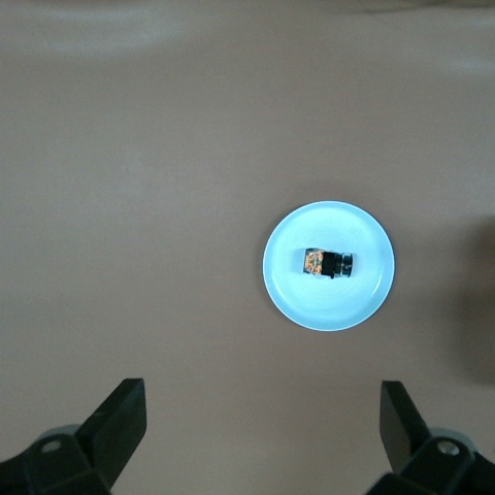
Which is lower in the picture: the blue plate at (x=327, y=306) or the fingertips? The fingertips
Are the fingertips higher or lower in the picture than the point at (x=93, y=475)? Higher
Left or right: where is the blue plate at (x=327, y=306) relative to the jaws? Right
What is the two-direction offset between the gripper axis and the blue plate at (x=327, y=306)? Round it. 3in right, 2in down
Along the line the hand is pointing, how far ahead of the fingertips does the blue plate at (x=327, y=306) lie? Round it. Around 17in
